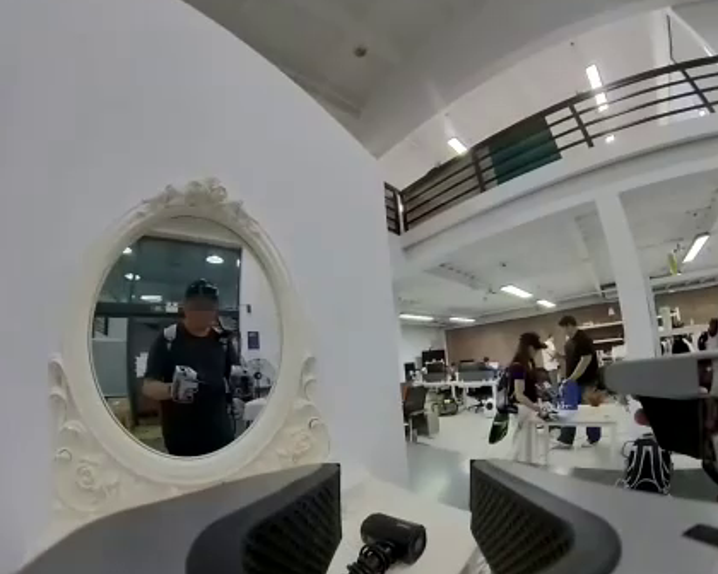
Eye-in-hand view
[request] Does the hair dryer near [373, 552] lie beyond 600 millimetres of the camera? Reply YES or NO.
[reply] NO
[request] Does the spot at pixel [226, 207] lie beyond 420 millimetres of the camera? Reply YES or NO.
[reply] YES
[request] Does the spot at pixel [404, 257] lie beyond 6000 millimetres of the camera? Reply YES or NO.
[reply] NO
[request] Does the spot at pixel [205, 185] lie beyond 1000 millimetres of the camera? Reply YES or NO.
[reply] NO
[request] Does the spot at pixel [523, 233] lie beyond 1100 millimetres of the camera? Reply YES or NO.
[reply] YES
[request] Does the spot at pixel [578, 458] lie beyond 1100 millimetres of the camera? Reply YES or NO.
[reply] YES
